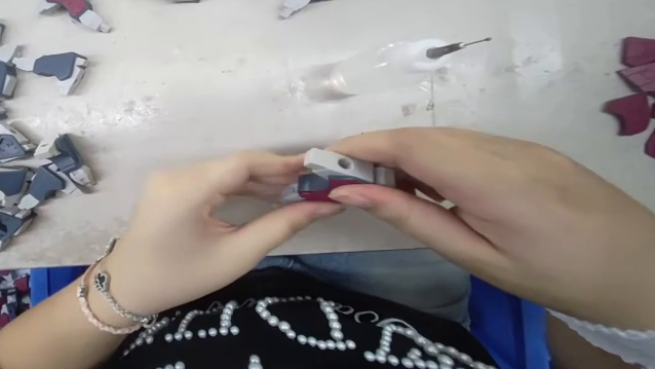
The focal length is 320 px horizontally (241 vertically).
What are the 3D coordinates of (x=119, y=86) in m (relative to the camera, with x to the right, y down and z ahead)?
(-0.149, -0.095, 0.201)

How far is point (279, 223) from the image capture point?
17.0 centimetres

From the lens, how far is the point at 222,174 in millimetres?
144

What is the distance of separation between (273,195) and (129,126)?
5.17 inches

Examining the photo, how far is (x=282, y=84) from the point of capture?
0.774 ft

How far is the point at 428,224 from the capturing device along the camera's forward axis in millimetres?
162

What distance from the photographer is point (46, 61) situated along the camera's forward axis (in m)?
0.165

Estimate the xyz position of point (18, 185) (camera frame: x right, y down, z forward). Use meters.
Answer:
(-0.230, 0.011, 0.189)

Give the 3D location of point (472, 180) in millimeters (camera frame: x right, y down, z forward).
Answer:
(45, -4, 142)

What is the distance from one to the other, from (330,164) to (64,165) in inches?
7.50

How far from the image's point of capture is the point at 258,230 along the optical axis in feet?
0.541

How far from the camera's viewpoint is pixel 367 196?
156 millimetres

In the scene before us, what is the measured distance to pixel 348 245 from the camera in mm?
297

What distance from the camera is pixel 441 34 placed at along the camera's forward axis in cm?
25.6
